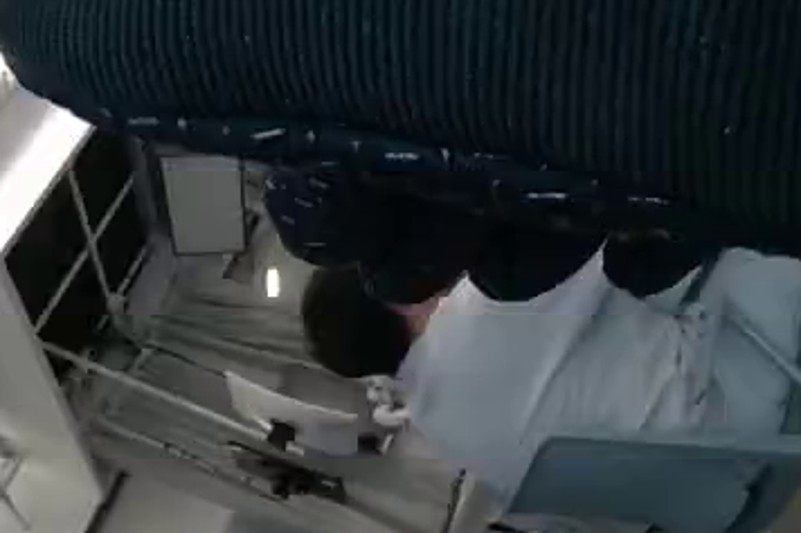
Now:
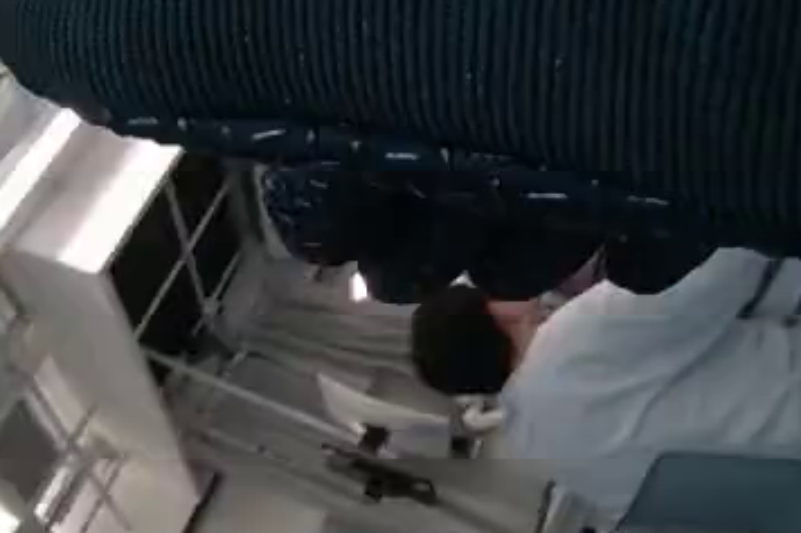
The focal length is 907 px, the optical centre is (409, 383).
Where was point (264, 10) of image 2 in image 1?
on the gripper
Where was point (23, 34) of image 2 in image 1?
on the gripper
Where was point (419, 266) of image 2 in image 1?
on the gripper
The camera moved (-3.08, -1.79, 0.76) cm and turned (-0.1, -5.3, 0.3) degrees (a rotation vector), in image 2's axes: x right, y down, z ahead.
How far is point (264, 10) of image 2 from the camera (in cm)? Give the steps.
Same point in image 1: it moves with the camera, so can't triangulate
Estimated depth ≈ 9.1 cm
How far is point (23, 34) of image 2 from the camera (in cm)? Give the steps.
Same point in image 1: it moves with the camera, so can't triangulate
Estimated depth ≈ 10.3 cm
